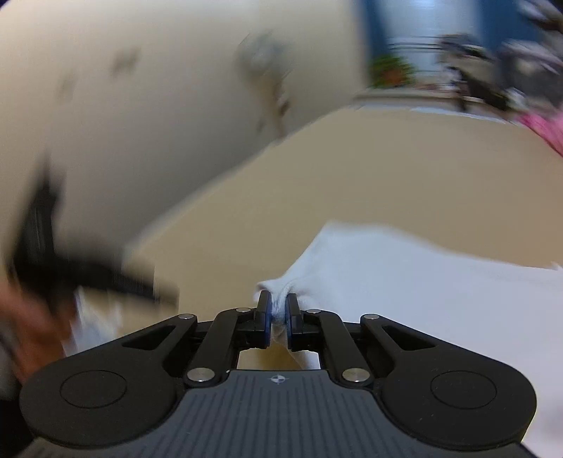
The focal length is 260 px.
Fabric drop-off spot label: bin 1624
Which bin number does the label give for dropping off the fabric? The label gives bin 1624.
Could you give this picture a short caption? Gripper reaching for white fabric
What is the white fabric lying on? A beige surface
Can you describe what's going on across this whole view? A black two-fingered gripper at the bottom of the view is at the crumpled edge of a white piece of fabric on a wide beige surface. At the left, another dark device is badly blurred, and the background, with a pale wall and some blue and pink patches, is out of focus too.
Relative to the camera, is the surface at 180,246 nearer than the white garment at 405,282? no
